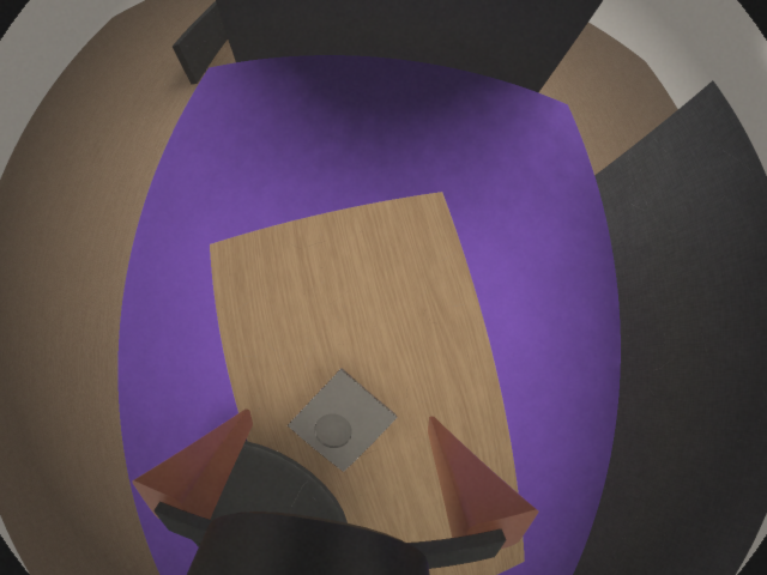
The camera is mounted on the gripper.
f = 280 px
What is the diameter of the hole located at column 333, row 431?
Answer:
28mm
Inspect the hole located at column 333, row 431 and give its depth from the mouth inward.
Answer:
5mm
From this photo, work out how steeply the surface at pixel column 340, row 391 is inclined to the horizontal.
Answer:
0°
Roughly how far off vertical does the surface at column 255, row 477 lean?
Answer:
90°
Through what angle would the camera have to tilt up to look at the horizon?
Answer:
78°
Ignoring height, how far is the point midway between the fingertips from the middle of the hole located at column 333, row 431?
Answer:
26mm
